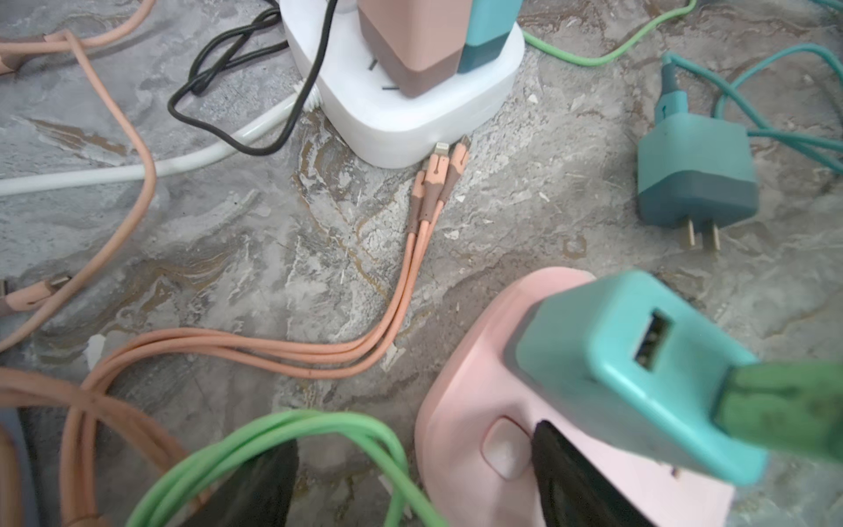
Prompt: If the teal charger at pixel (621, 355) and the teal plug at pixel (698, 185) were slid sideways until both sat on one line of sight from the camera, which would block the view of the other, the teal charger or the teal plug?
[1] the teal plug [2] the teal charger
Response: [2]

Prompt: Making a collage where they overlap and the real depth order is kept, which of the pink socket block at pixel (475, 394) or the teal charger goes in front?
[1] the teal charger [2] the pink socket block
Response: [1]

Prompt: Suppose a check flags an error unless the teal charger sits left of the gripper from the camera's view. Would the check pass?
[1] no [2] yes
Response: [1]

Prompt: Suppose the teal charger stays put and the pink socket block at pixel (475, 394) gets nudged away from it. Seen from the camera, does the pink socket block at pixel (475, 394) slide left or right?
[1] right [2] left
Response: [2]

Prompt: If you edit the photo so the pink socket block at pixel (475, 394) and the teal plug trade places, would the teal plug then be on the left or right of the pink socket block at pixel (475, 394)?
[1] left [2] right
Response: [1]

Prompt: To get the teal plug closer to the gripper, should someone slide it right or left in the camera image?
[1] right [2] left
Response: [2]

